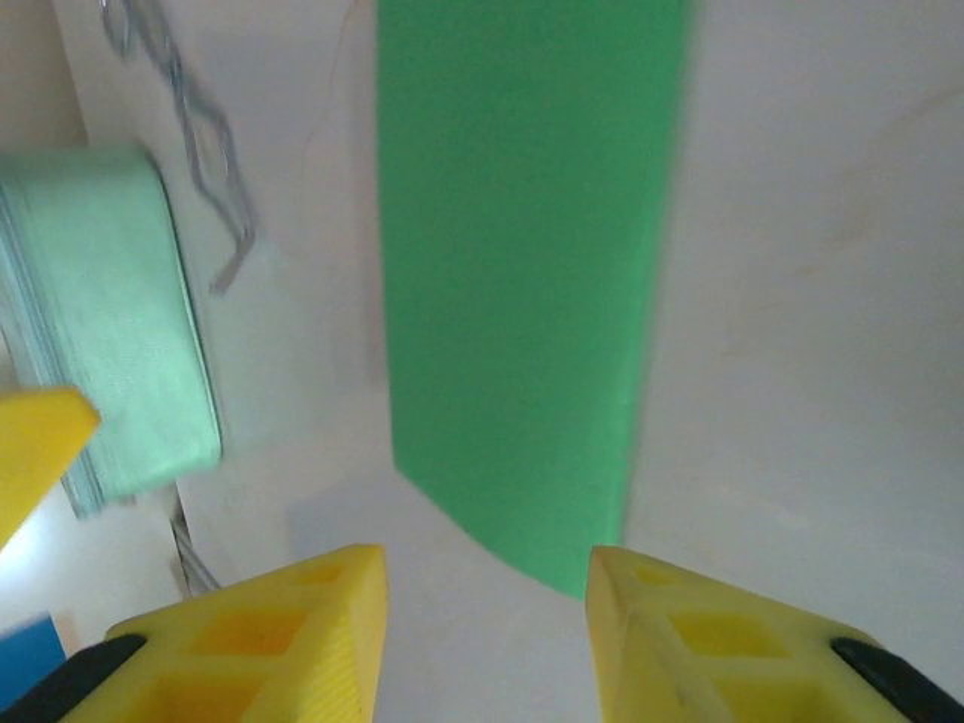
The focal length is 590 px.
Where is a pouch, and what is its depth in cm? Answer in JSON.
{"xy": [136, 332], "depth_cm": 35.6}
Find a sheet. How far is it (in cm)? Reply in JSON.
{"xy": [527, 271], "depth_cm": 15.5}
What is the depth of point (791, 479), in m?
0.12
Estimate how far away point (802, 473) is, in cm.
11.6
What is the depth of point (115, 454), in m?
0.36
